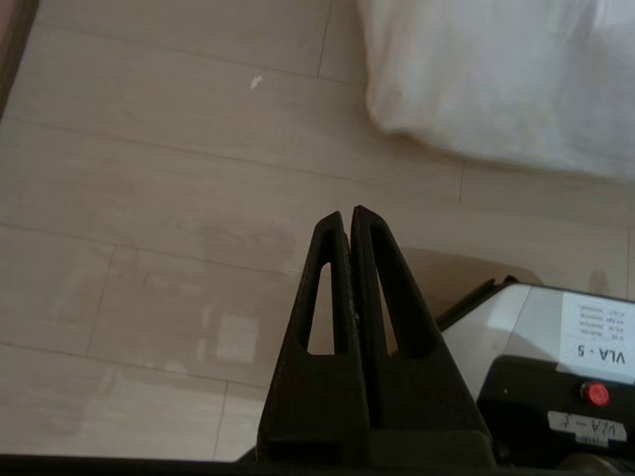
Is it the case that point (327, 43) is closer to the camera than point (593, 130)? Nope.
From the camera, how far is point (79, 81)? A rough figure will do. Approximately 79cm.
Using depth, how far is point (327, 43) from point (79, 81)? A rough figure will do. Approximately 47cm.
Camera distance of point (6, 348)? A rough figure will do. Approximately 75cm.
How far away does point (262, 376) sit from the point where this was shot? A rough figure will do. Approximately 76cm.
